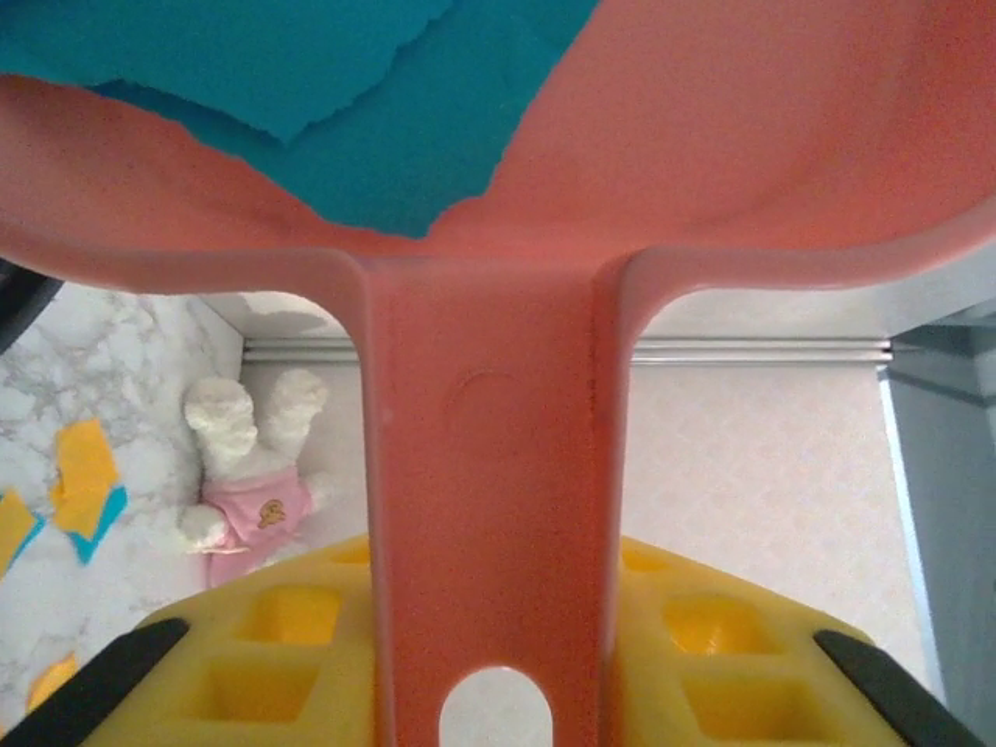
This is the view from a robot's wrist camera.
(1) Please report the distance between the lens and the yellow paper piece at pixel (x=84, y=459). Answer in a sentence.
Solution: The depth is 19.8 inches.
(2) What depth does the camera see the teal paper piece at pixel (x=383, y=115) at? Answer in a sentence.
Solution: The depth is 3.5 inches.
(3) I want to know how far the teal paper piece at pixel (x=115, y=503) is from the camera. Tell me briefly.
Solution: Close to 21.4 inches.
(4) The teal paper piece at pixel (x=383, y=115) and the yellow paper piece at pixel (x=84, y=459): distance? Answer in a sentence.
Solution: The distance is about 21.2 inches.
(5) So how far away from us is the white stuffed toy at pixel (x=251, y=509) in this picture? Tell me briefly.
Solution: Roughly 28.2 inches.
